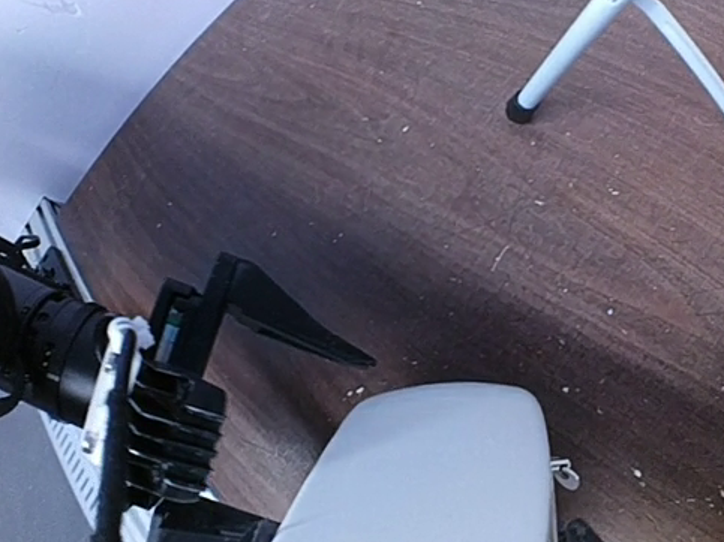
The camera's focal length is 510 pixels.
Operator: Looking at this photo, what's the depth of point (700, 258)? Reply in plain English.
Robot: Along the camera's viewing axis, point (700, 258) is 24.5 centimetres out.
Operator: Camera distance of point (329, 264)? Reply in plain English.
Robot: Seen from the camera, point (329, 264) lies at a depth of 35.2 centimetres.
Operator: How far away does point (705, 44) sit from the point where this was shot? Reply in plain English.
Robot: From the viewpoint of this photo, point (705, 44) is 28.8 centimetres away.
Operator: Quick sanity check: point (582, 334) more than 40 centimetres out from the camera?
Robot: No
